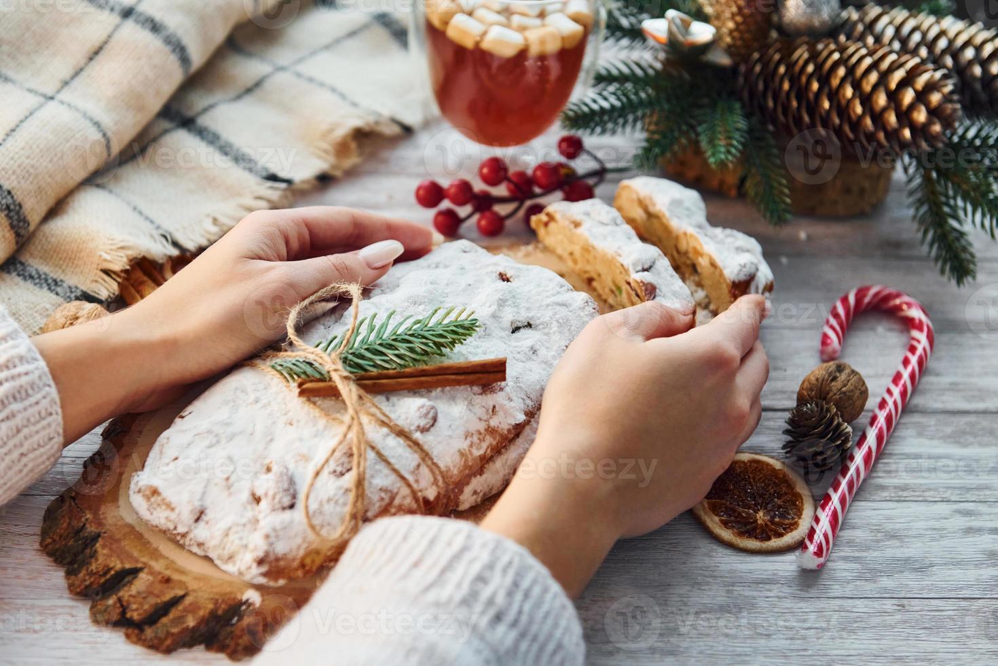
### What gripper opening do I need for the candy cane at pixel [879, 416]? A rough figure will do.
Roughly 43 mm.

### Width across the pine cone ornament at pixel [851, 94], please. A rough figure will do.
Roughly 52 mm.

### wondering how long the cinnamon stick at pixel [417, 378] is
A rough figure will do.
Roughly 79 mm.

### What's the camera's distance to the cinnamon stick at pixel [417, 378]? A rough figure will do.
Roughly 443 mm.

